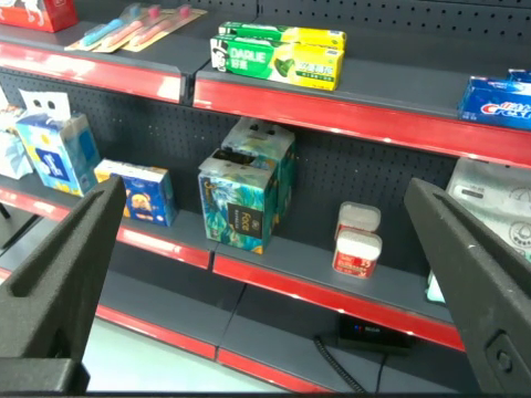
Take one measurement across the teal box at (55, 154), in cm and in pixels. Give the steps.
True size ≈ 15.2 cm
Edges: (33, 164), (92, 138)
Apparent size = sqrt((92 - 33)^2 + (164 - 138)^2) = 64 px
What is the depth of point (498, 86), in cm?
40.3
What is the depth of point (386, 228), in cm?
80.8
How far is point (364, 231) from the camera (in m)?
0.718
